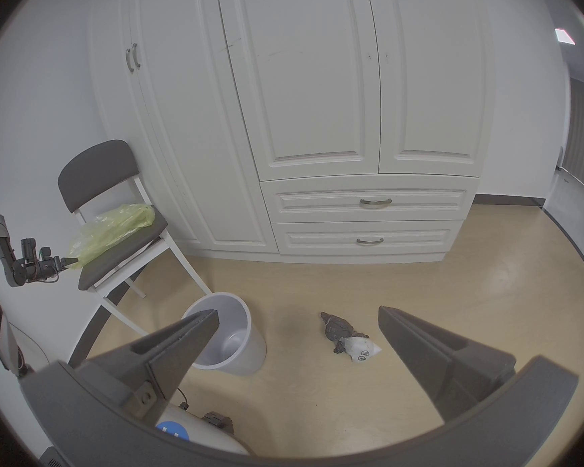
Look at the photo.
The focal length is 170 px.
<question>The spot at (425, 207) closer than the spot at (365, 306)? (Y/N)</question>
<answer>Y</answer>
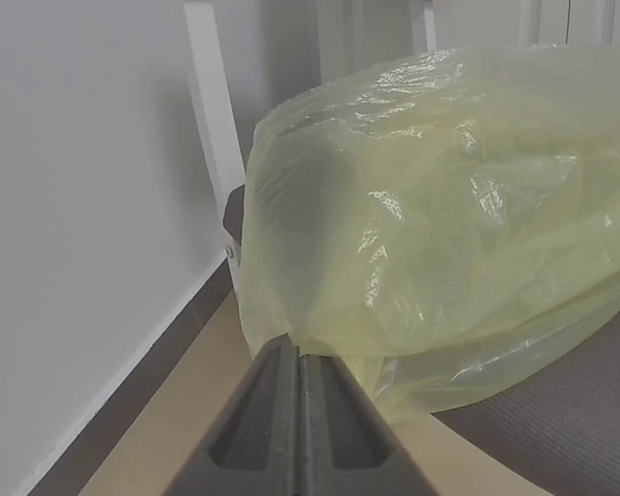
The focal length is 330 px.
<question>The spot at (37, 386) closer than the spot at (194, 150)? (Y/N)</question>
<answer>Y</answer>
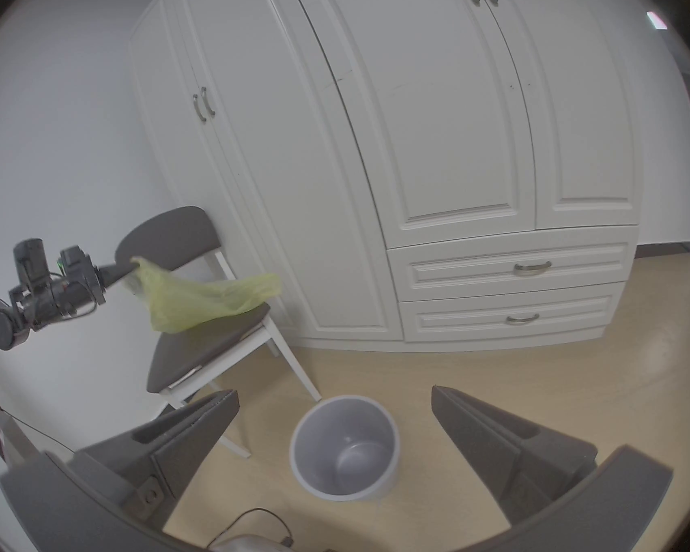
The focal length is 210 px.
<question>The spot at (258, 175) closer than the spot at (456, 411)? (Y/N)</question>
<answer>N</answer>
